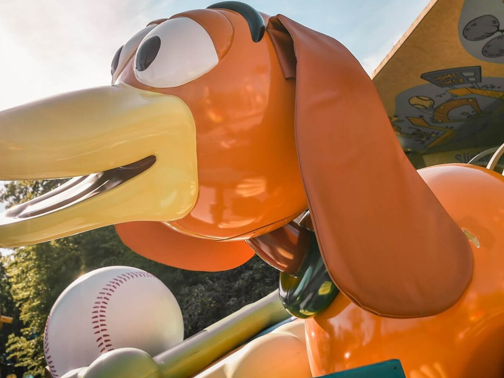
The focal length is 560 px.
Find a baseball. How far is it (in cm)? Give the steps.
Pixel: (109, 317)
Edge pixels: (44, 338), (174, 299)
Apparent size = √((174 - 44)² + (338 - 299)²) = 136 px
Actual size ≈ 38.0 cm
Distance from the camera = focal length · actual size / apparent size = 560 · 38.0 / 136 = 156.5 cm
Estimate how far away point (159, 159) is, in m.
0.761
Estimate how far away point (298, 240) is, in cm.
89.8
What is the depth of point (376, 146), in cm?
74.8
